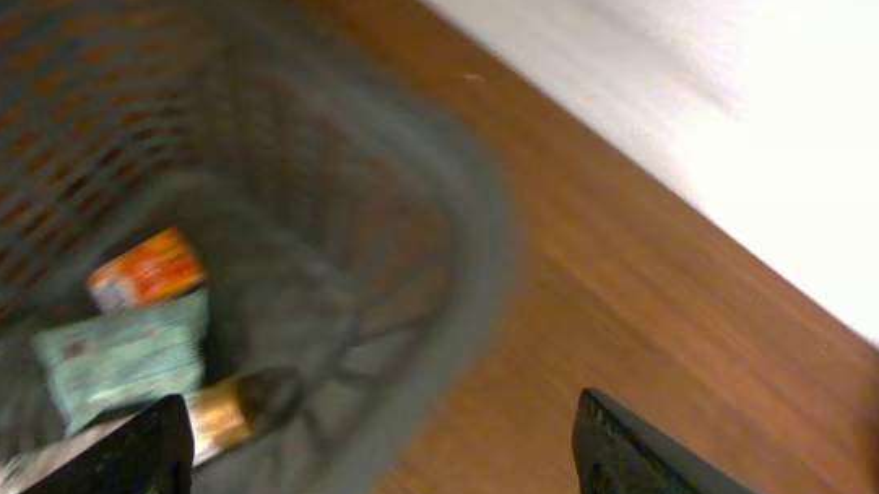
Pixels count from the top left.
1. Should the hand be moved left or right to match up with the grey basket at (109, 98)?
Left
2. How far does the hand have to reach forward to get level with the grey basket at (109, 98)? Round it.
Approximately 28cm
